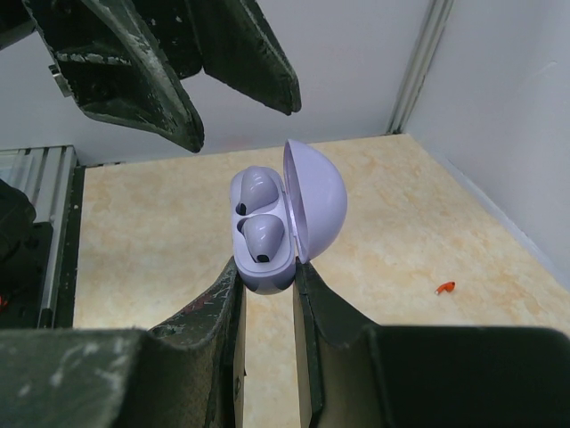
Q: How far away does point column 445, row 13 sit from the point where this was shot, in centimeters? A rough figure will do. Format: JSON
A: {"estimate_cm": 70}
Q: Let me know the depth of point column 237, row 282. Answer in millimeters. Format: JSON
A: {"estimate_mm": 114}
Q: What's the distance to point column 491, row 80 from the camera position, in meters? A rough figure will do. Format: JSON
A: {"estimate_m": 0.64}
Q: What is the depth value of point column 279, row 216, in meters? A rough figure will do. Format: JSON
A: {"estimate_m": 0.12}
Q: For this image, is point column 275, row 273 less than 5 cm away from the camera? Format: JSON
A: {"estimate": false}
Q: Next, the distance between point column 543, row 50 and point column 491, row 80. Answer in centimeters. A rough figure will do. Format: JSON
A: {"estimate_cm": 10}
